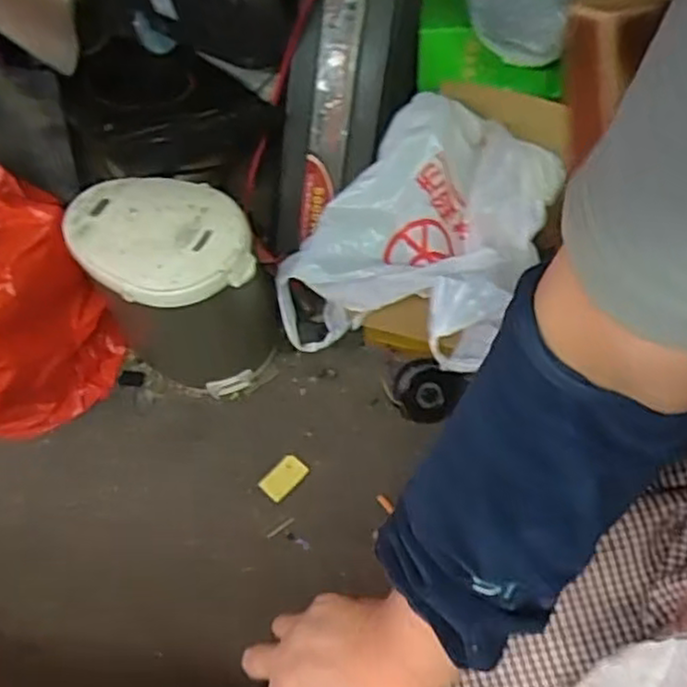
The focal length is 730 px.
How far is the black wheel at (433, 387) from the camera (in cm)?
114.1
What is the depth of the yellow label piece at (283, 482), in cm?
113.4
